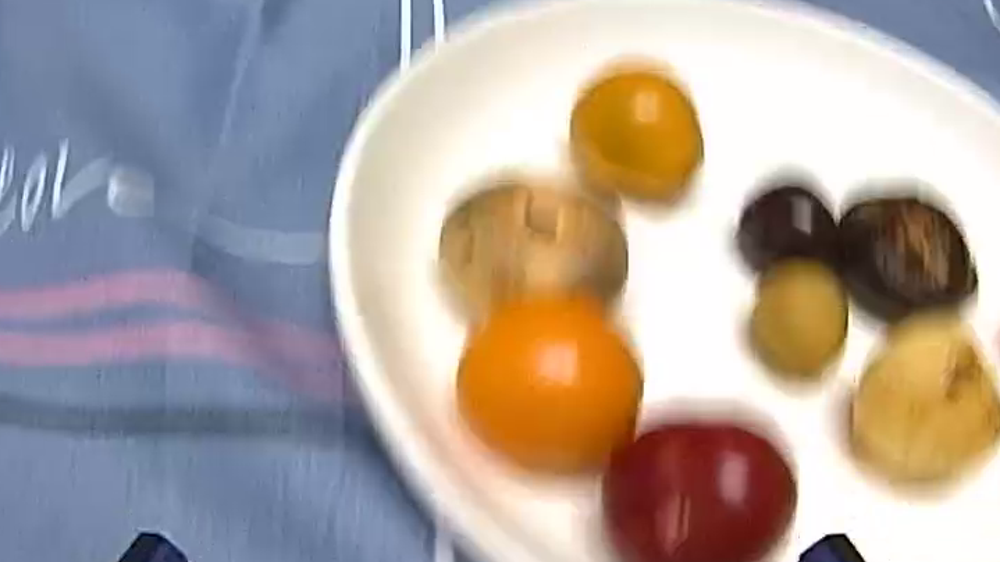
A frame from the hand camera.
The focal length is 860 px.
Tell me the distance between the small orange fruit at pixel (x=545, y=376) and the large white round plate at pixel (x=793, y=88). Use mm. approx. 182 millimetres
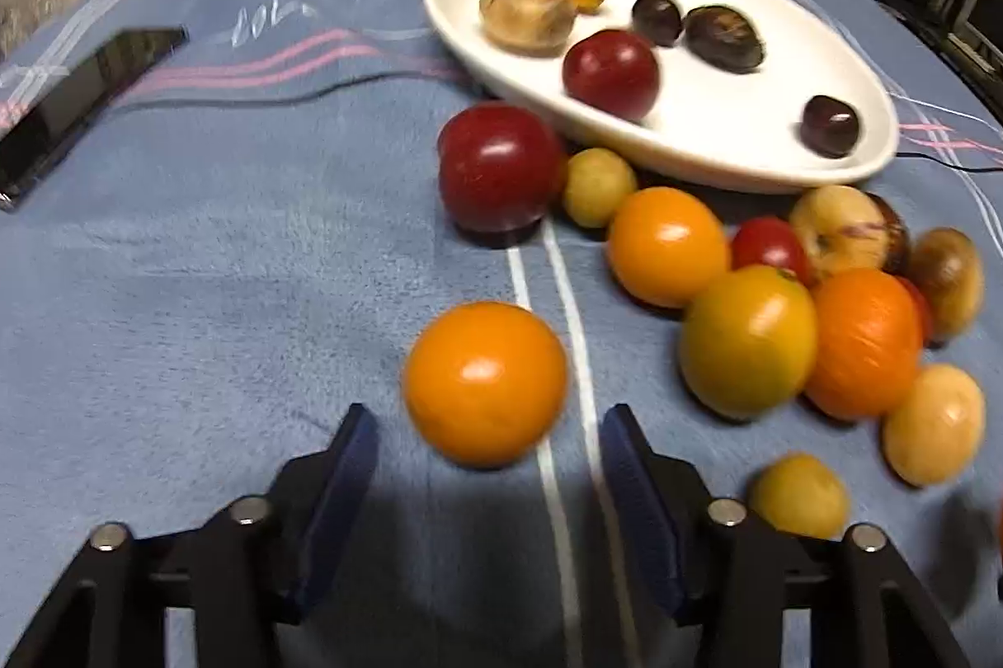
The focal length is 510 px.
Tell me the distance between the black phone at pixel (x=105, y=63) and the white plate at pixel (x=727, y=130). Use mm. approx. 346 millimetres
